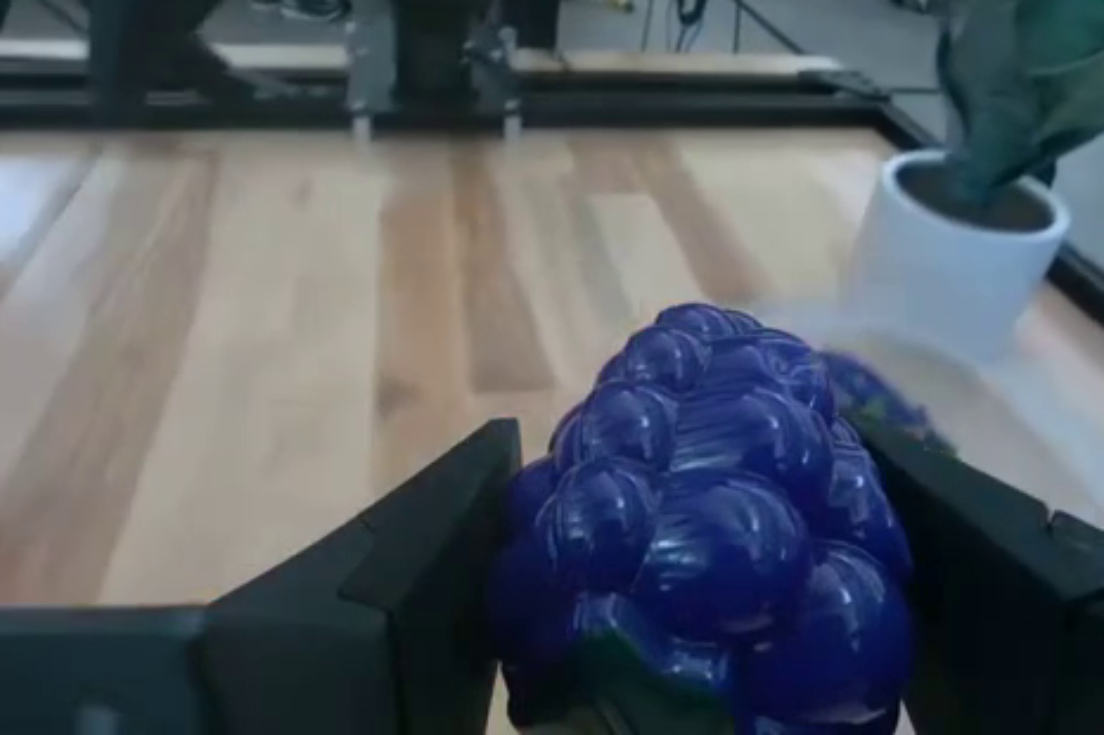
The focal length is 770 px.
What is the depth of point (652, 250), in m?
0.46
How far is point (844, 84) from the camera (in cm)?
68.2
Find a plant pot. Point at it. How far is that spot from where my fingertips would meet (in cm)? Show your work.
Where the fingertips would meet: at (680, 446), depth ≈ 10.9 cm
Plant pot: at (946, 264), depth ≈ 37.6 cm
Ahead = object depth - fingertip depth = 37.6 - 10.9 = 26.7 cm
Right of the fingertips ≈ 15.6 cm
Down from the fingertips ≈ -4.3 cm
Straight-line distance = √(ahead² + right² + down²) = √(26.7² + 15.6² + (-4.3)²) = 31.2 cm
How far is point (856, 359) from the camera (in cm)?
33.5
